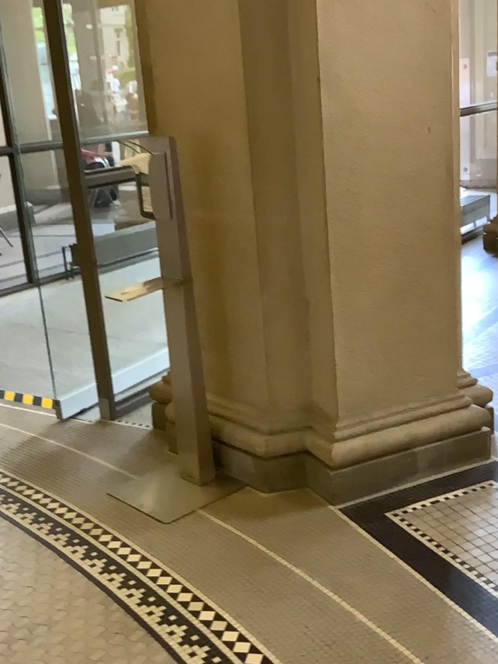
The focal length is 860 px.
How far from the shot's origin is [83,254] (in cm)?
406

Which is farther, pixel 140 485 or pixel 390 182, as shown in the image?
pixel 140 485

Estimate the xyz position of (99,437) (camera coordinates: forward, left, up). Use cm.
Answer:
(399, 69, -48)

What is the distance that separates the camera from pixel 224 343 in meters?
3.43

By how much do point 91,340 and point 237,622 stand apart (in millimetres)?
1892

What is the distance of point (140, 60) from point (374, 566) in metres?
2.09

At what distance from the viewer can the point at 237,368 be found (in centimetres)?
337

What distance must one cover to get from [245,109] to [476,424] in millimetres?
1510

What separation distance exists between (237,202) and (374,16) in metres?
0.80

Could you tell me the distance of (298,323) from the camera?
3196 millimetres

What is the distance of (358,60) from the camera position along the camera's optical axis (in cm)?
286

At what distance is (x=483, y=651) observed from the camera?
229 centimetres

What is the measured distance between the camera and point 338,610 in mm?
2523

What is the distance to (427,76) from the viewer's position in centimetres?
306

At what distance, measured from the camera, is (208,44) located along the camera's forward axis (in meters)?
3.04

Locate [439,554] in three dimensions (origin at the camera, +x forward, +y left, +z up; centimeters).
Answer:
(277, -61, -71)

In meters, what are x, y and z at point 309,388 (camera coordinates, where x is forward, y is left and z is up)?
(3.22, -0.23, -0.21)

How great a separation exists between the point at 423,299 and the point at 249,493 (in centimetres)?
99

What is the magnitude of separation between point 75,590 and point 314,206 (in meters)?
1.49
